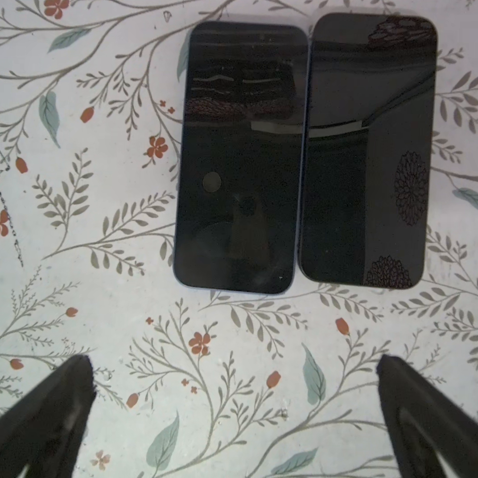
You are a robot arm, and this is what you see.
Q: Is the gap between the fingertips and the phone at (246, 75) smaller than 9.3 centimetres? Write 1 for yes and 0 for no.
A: 0
